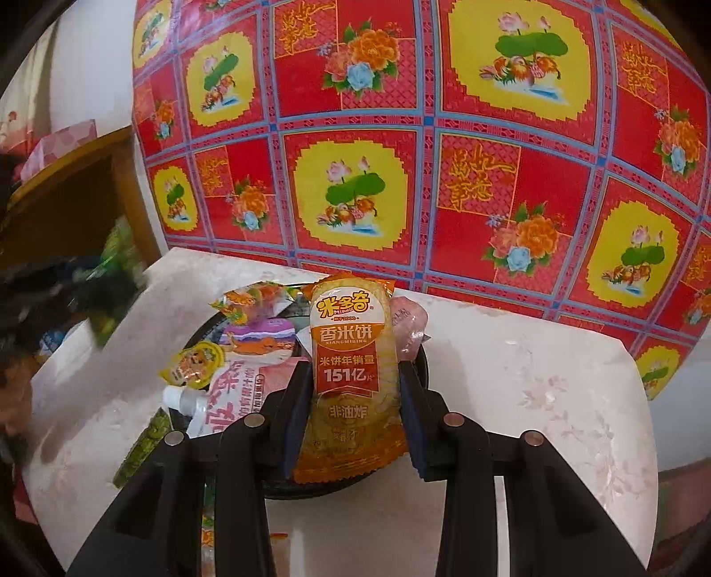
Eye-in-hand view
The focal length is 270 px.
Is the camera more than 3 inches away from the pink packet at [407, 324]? yes
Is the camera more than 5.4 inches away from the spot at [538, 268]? yes
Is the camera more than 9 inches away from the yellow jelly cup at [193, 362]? no
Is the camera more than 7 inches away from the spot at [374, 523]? no
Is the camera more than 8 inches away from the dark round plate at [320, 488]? no
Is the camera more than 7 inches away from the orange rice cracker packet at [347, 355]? no
